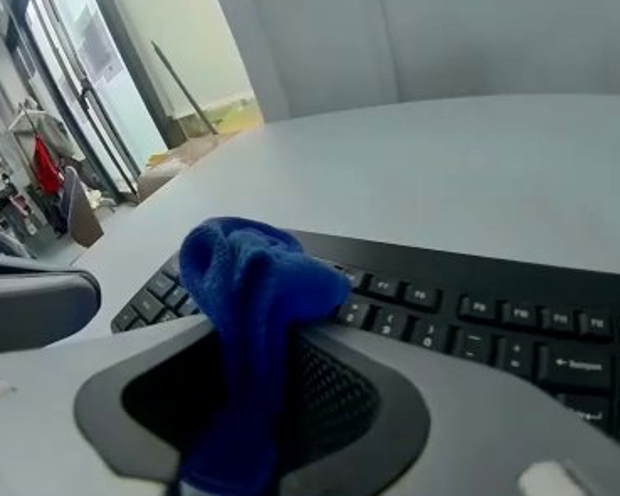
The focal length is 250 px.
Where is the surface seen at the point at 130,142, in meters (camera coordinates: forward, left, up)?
(1.553, 1.405, 0.792)

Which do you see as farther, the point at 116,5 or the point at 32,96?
the point at 32,96

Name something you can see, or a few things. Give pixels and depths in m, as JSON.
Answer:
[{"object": "blue cloth", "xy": [241, 273], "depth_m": 0.094}]

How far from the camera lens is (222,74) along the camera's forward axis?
0.94 m

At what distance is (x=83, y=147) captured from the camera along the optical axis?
1.83 m

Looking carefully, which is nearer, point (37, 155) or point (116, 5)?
point (116, 5)

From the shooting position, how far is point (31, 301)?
0.07 m

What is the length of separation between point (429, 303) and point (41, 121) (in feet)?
10.63

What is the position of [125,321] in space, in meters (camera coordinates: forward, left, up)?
(0.168, 0.140, -0.065)

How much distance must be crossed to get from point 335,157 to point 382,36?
1.178 ft

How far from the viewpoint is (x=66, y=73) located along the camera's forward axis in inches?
45.49

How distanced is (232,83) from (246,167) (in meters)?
0.89

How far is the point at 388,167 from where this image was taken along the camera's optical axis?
27.1 centimetres

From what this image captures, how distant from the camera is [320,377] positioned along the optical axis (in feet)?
0.29

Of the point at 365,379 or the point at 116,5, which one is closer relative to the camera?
the point at 365,379

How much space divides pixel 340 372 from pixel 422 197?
184 millimetres

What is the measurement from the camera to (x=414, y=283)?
13.4 cm

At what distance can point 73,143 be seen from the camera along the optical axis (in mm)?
1840
